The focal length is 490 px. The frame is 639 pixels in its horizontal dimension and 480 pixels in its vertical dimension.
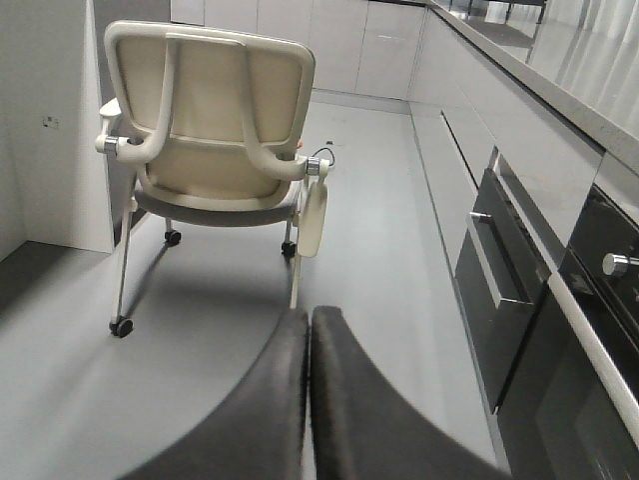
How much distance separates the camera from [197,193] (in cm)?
120.1

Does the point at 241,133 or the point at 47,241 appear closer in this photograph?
the point at 241,133

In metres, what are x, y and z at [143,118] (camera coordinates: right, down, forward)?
(-0.365, -0.220, 1.097)

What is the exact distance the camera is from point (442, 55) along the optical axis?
250.6 centimetres

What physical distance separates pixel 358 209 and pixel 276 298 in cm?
77.4

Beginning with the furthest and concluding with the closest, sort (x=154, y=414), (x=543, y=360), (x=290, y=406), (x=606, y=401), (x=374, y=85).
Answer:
(x=374, y=85) → (x=154, y=414) → (x=543, y=360) → (x=606, y=401) → (x=290, y=406)

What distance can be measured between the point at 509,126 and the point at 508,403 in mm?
672

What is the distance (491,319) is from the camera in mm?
1247

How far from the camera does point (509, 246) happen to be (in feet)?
3.848

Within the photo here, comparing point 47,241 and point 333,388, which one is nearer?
point 333,388

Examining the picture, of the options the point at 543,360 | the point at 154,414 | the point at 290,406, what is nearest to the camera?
the point at 290,406

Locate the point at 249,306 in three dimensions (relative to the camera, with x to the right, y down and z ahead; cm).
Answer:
(-18.7, 27.9, 156.3)

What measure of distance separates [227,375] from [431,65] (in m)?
2.213

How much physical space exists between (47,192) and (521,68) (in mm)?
1489

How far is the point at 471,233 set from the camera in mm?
1378

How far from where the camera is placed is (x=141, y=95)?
1.063m

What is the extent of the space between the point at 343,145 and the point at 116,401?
2.133 metres

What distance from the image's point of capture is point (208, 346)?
139.8cm

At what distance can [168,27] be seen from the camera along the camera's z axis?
0.943 m

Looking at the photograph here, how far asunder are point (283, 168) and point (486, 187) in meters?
0.645

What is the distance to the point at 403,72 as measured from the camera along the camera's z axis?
3631 millimetres

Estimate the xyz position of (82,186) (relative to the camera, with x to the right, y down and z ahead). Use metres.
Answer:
(-0.743, -0.104, 1.636)

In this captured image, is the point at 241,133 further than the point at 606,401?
Yes
